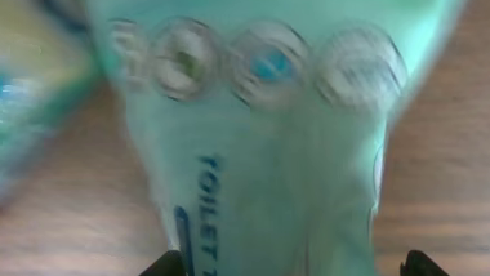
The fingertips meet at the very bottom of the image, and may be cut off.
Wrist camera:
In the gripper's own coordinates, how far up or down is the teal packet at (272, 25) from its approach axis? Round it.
5 centimeters up
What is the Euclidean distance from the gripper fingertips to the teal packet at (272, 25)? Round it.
~6 centimeters
